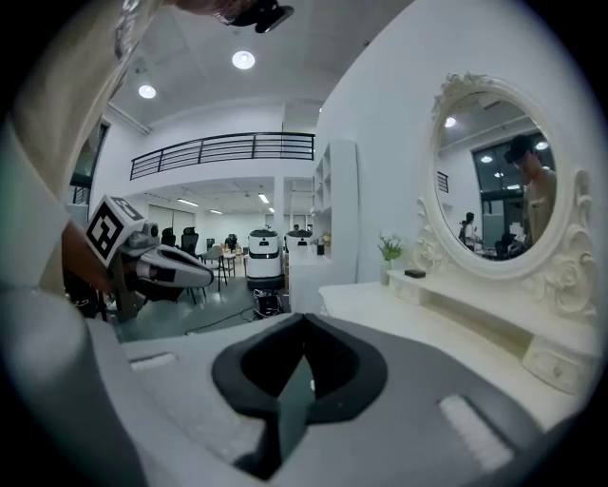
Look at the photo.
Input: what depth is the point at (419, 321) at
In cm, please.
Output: In this image, the depth of the point at (419, 321) is roughly 34.1 centimeters.
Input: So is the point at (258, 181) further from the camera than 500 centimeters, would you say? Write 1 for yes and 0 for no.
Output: 0
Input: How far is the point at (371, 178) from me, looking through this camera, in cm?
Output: The distance from the camera to the point at (371, 178) is 99.9 centimeters.
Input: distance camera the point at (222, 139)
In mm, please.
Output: Looking through the camera, the point at (222, 139) is about 3148 millimeters away.
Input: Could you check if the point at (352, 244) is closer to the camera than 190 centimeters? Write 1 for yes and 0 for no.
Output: 1
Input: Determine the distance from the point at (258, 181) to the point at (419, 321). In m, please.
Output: The 3D distance between the point at (258, 181) and the point at (419, 321) comes to 4.066 meters.
